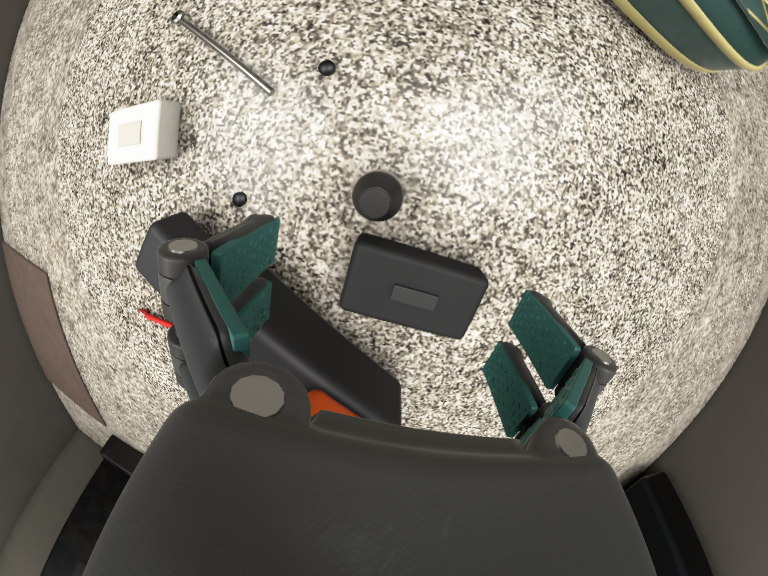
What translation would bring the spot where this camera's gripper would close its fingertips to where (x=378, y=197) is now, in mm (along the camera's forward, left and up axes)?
(110, 9, 85)

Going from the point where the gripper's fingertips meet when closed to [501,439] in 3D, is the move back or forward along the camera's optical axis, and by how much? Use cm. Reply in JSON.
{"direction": "back", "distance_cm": 8.3}

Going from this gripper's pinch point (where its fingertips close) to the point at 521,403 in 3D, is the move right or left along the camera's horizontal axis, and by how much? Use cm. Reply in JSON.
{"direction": "right", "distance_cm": 5.2}

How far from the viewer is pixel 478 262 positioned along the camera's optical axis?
1.302ft

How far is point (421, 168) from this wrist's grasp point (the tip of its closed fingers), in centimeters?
27.3

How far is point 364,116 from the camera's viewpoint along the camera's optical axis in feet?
1.047

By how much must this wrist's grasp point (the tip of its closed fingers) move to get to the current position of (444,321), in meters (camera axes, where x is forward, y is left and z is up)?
(0.247, -0.076, -0.037)

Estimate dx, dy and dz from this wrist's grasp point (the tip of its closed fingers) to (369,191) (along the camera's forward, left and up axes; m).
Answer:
(0.108, 0.017, 0.089)

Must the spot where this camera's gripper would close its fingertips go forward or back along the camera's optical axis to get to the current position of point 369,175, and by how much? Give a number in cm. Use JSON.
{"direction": "forward", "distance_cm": 14.4}

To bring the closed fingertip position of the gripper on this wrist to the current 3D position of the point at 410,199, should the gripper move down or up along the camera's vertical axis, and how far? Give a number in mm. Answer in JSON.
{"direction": "up", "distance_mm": 122}

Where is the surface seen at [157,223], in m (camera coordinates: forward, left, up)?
(0.280, 0.285, 0.081)

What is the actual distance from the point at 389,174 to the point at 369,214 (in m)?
0.062

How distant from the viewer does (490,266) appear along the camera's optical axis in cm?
39.9

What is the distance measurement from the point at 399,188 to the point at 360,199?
57 mm

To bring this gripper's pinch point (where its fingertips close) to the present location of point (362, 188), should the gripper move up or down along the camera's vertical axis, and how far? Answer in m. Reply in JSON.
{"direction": "up", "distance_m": 0.104}

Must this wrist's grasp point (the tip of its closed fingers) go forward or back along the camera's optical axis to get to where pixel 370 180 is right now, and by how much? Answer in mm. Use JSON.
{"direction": "forward", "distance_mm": 139}

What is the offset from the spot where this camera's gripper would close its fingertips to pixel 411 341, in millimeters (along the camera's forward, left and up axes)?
(328, -40, -79)

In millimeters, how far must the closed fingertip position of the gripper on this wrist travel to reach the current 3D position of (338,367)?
265

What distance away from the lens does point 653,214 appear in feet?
1.119

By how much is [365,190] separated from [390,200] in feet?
0.079
